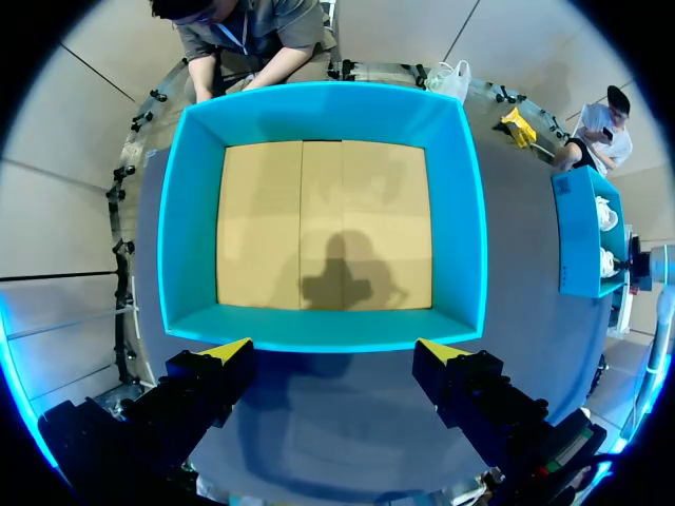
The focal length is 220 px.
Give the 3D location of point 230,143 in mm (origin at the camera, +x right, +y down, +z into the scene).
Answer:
(-186, -202, 326)

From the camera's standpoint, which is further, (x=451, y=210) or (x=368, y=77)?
(x=368, y=77)

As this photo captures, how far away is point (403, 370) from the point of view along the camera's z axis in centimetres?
34.3

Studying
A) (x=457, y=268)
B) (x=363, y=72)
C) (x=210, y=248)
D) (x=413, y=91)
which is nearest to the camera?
(x=413, y=91)

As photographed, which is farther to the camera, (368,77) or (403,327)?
(368,77)

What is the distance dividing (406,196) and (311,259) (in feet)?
0.596

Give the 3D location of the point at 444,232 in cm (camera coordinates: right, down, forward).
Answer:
(15.8, -3.7, 29.6)

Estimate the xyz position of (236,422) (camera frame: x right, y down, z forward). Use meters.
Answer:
(-0.208, 0.346, 0.341)

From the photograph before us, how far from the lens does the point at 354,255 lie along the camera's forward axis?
33.8 centimetres

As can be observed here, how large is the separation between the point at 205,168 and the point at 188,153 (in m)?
0.050

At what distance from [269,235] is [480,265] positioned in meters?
0.295

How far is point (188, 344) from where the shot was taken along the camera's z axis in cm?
34.0

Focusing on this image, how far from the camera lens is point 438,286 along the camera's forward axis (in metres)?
0.320

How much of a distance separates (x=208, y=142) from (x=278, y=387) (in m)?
0.430

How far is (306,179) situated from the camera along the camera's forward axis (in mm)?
338

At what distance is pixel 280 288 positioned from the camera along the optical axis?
13.30 inches

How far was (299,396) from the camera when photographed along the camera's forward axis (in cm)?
34.2

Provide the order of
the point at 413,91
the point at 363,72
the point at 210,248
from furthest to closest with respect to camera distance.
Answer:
the point at 363,72 > the point at 210,248 > the point at 413,91

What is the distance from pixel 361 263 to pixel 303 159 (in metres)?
0.192

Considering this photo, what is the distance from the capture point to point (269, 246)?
33.8 centimetres

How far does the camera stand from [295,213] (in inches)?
13.30

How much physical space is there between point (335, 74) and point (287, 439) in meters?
1.715

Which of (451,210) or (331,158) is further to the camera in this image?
(331,158)
